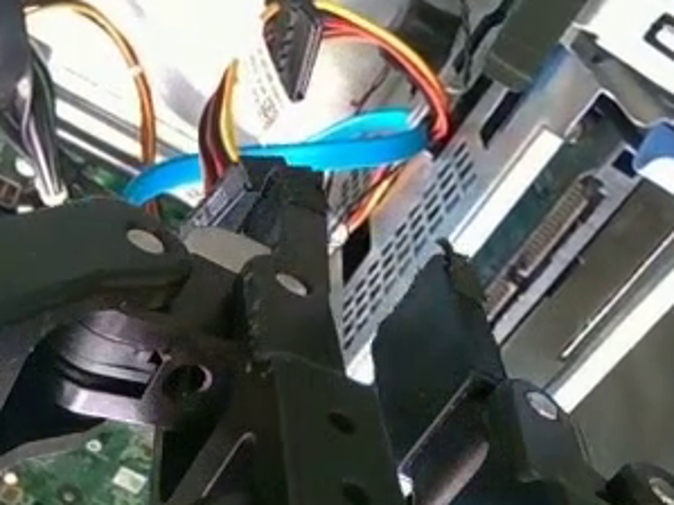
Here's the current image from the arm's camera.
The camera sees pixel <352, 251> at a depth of 268 millimeters.
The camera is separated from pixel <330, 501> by 77 millimeters.
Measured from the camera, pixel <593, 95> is 178 millimeters away.
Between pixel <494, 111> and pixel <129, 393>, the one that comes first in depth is pixel <129, 393>.
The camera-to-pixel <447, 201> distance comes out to 214 millimeters.
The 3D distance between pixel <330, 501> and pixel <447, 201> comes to 143 millimeters.
